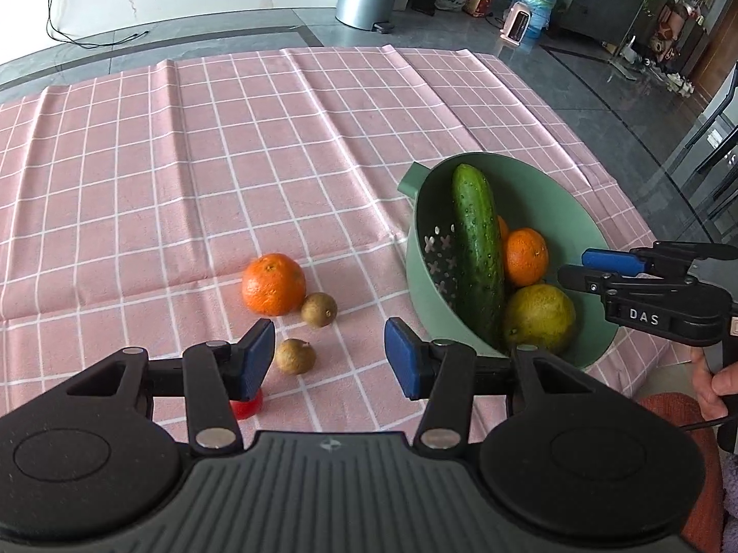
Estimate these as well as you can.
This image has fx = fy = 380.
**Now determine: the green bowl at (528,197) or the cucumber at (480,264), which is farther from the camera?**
the green bowl

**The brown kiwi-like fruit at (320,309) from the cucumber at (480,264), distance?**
12 centimetres

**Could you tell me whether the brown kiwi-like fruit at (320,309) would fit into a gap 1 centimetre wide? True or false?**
false

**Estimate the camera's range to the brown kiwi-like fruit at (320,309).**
26 centimetres

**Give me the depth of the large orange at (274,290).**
25 centimetres

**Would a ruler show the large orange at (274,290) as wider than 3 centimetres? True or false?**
true

